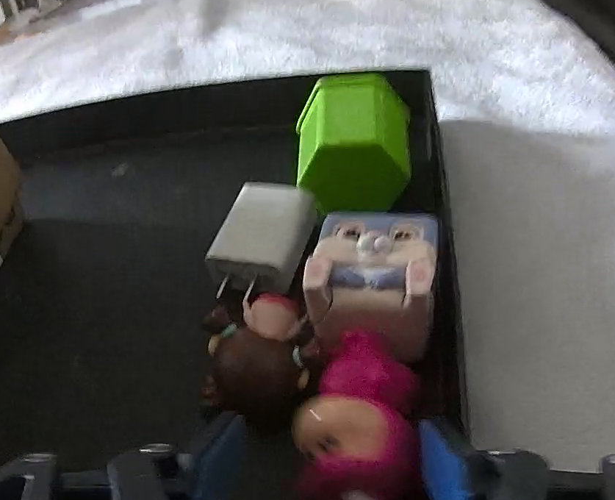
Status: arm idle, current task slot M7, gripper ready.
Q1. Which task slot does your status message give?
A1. Task slot M7

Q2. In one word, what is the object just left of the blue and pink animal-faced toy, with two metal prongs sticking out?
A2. Charger

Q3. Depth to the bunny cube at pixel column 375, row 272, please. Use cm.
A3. 16.3 cm

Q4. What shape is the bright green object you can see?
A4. It is a chunky block with a six-sided face.

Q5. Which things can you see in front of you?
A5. I can see a green block, a white plug, an animal-faced toy, a brown-haired doll, and a pink figure in a black tray on a white cloth.

